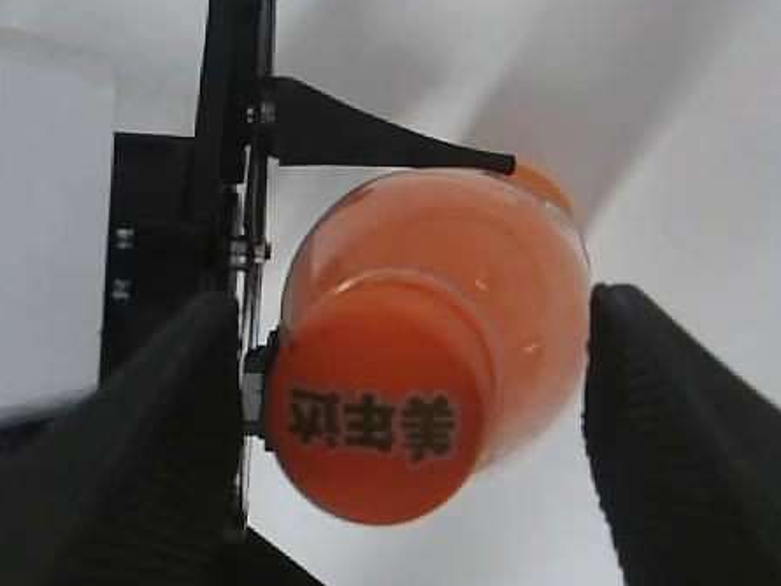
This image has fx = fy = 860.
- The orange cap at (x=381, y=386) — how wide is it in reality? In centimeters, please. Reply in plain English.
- To grasp the orange cap at (x=381, y=386), the gripper must open about 2.9 centimetres.
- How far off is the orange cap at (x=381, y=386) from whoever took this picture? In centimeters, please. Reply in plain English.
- In this image, the depth of the orange cap at (x=381, y=386) is roughly 11.1 centimetres.
